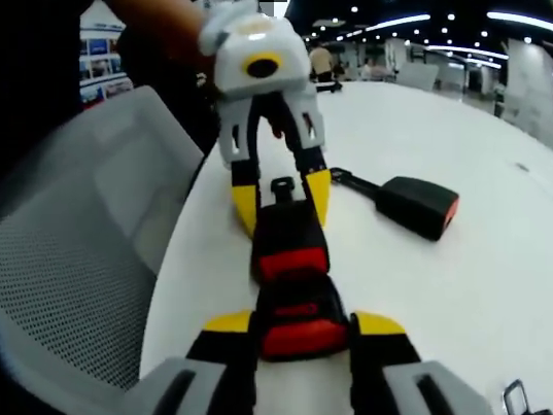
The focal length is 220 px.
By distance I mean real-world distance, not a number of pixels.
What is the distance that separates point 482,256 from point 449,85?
633.6 centimetres

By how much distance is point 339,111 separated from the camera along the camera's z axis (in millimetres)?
550

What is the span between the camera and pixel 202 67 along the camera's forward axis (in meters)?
0.182

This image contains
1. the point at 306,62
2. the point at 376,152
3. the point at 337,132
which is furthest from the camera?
the point at 337,132

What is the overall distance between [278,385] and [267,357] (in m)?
0.019

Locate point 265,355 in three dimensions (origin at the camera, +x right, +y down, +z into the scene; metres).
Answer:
(-0.009, 0.088, 0.108)

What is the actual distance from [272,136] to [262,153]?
9.2 cm

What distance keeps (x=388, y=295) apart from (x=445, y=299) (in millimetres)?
45

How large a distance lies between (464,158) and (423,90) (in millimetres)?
1243

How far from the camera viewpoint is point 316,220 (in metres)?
0.157

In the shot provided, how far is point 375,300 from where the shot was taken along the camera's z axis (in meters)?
0.125

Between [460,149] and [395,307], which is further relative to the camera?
[460,149]

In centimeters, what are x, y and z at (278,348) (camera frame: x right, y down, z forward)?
(-0.1, 7.2, 9.5)

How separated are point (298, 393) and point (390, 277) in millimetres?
102

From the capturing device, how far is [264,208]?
18.6cm

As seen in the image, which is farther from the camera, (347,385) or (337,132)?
(337,132)

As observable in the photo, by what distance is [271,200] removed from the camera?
0.240 metres

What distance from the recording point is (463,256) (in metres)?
0.128

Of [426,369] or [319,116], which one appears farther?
[319,116]

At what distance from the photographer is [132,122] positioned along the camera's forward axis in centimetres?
25.0

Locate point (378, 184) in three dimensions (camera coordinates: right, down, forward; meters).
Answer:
(0.118, -0.028, 0.232)

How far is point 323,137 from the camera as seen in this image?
0.182 metres

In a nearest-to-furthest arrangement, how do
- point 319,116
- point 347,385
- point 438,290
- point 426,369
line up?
point 426,369
point 347,385
point 438,290
point 319,116
